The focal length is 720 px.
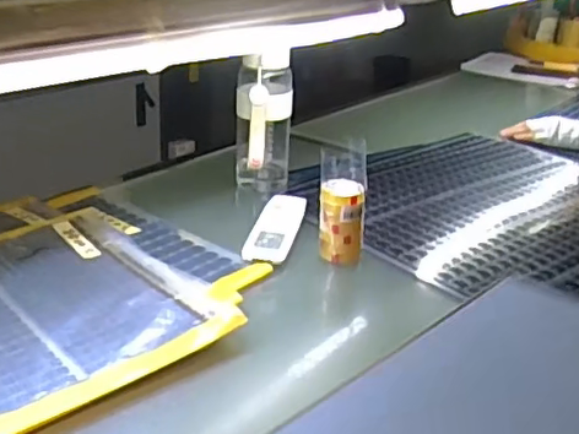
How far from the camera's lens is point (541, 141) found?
56.56 inches

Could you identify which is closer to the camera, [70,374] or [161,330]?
[70,374]

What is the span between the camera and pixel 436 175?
1.202m

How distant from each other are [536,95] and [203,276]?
1.833 metres

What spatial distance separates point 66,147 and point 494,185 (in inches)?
69.69

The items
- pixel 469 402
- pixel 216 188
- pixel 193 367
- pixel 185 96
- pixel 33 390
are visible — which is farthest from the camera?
pixel 185 96

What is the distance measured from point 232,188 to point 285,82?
0.184 meters

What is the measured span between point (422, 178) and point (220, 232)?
0.346 meters

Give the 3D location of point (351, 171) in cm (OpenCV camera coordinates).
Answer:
(7.4, -5.5, 86.7)

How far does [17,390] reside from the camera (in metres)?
0.609

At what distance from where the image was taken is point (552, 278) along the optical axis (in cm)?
87.9

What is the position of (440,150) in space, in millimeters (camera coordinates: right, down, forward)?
(280, -124, 1339)

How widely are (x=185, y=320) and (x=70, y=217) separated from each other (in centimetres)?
30.3

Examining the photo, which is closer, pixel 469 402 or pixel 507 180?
pixel 469 402

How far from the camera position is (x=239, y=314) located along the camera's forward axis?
721mm

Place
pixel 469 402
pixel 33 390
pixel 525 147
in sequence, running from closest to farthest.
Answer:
pixel 469 402
pixel 33 390
pixel 525 147

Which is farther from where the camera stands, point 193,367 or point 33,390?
point 193,367

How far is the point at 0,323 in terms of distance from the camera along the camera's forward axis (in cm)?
70.0

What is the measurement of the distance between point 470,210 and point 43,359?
66.3 centimetres

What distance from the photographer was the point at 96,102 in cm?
251.1

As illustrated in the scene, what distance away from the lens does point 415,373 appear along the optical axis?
1.779 feet

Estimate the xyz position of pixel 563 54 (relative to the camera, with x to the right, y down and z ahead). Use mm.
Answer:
(850, -505, 2264)

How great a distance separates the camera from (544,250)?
94.5 cm
